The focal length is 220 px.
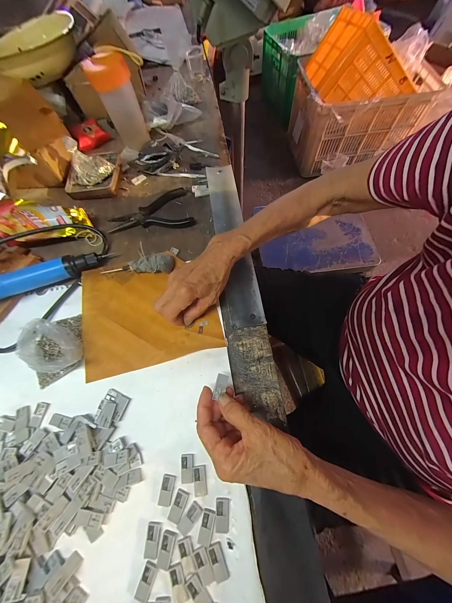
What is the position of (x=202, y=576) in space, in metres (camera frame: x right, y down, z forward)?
(-0.023, 0.271, 0.216)

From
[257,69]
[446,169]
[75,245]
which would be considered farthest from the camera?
[257,69]

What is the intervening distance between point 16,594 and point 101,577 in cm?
7.4

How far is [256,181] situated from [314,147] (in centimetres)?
35.5

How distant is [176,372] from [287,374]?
0.32 m

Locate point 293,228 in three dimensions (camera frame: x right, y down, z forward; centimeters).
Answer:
(10.0, -10.6, 32.2)

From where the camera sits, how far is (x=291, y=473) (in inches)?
7.05

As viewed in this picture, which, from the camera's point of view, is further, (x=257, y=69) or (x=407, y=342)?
(x=257, y=69)

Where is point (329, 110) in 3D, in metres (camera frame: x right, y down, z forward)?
(0.482, -0.886, 1.022)

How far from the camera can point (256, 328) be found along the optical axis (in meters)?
0.31

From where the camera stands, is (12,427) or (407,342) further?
(12,427)

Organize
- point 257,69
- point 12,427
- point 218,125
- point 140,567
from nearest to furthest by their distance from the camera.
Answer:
point 140,567
point 12,427
point 218,125
point 257,69

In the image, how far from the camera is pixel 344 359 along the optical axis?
0.34 meters

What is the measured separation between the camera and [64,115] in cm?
49.7

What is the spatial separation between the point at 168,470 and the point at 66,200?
0.51 meters

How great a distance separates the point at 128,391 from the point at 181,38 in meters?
1.19

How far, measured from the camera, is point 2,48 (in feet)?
1.70

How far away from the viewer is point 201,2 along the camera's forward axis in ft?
1.16

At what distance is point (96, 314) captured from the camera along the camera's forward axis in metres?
0.33

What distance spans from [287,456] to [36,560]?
28.3cm

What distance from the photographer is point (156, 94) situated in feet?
2.00

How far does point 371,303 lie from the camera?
0.28 metres
